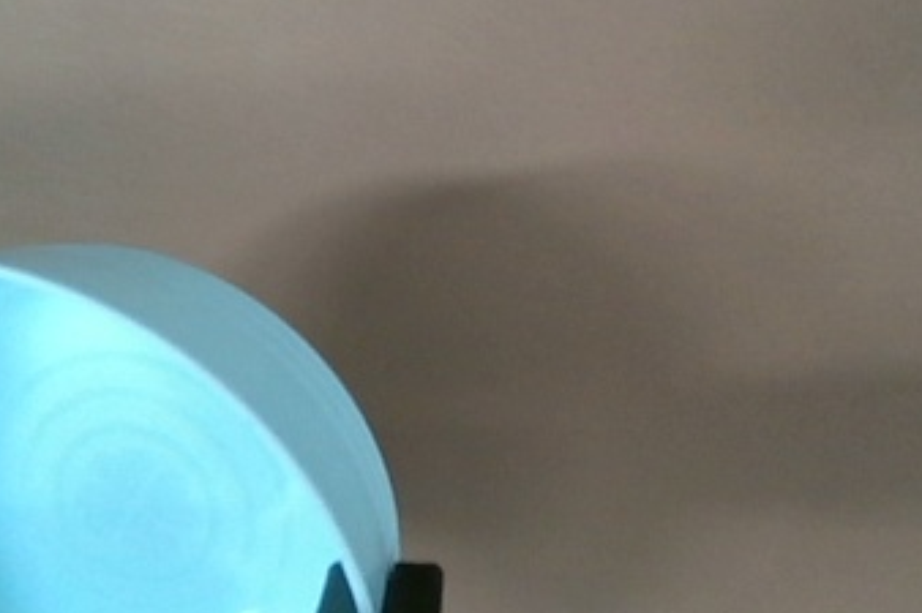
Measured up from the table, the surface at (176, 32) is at 0.0cm.
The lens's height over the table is 21.8cm.
